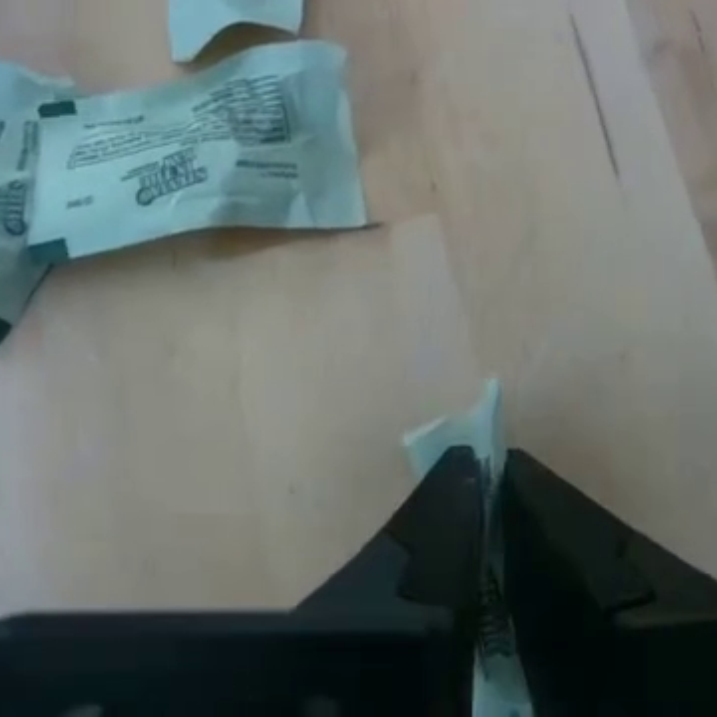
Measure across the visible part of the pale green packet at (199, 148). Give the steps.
Actual size ~ 5.7 cm
Endpoints: (39, 167), (352, 131)
Apparent size = sqrt((352 - 39)**2 + (167 - 131)**2) = 315 px
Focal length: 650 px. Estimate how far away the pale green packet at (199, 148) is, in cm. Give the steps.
Distance from the camera = focal length * actual size / apparent size = 650 * 5.7 / 315 = 11.8 cm
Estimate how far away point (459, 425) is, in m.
0.109
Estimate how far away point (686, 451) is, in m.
0.110
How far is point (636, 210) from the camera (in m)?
0.118
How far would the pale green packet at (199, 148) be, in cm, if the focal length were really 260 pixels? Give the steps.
Distance from the camera = focal length * actual size / apparent size = 260 * 5.7 / 315 = 4.7 cm
